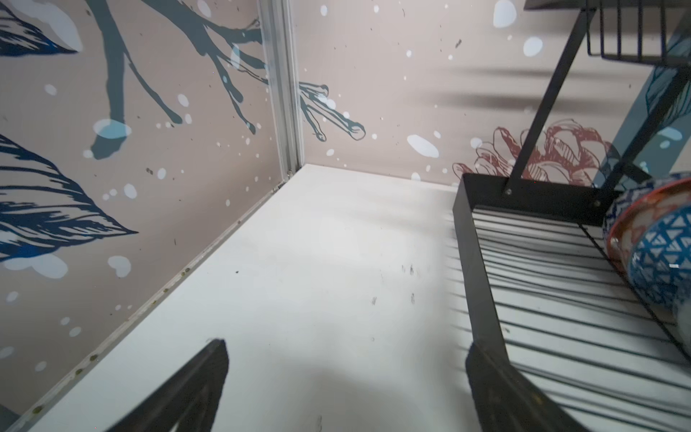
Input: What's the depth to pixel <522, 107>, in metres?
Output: 0.39 m.
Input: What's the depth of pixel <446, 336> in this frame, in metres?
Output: 0.22 m.
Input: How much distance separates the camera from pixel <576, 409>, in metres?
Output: 0.18 m.
